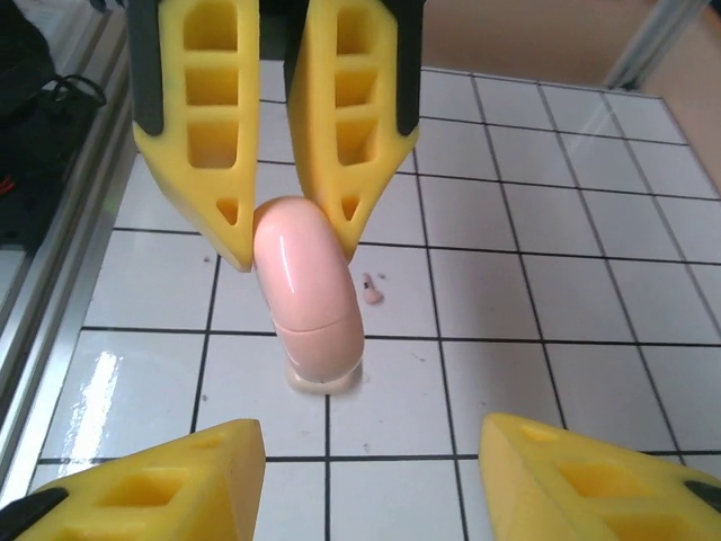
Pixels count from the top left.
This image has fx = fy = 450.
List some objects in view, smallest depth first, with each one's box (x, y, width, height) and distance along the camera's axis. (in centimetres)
- small pink object: [253, 197, 111, 196], 9.6 cm
- small pink object: [363, 273, 21, 32], 40.2 cm

